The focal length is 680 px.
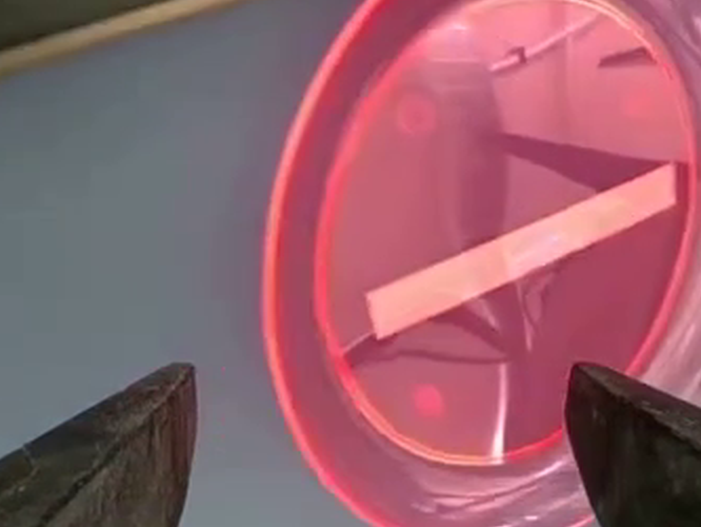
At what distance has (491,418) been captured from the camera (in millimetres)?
170

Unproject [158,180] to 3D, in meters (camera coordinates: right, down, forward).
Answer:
(-0.034, -0.015, 0.121)

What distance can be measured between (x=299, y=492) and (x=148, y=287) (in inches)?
2.27

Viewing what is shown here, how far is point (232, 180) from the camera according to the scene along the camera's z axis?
0.416 feet

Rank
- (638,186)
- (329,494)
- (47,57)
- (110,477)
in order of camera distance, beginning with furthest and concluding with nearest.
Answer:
(638,186) > (329,494) > (47,57) > (110,477)

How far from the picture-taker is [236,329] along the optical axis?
13.4cm

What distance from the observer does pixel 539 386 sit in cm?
17.5

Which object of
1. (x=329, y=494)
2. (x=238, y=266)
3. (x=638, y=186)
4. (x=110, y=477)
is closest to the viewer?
(x=110, y=477)

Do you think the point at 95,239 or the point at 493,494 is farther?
the point at 493,494

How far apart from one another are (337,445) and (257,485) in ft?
0.06

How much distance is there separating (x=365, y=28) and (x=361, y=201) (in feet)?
0.11

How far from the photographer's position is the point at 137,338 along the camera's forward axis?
12.4 cm

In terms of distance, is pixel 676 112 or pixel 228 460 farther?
pixel 676 112

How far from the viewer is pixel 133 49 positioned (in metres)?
0.11

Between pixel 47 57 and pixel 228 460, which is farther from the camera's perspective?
pixel 228 460

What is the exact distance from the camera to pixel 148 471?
8.1cm

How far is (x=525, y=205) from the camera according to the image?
161 millimetres

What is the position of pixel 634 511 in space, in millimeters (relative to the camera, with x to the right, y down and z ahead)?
(37, 32, 89)

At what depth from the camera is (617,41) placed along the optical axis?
0.16 meters

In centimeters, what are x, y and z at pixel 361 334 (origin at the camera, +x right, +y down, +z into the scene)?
(0.2, 1.5, 14.8)

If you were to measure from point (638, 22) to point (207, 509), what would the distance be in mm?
147

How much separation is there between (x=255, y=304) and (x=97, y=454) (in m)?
0.07

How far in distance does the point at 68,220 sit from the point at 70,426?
0.05 m
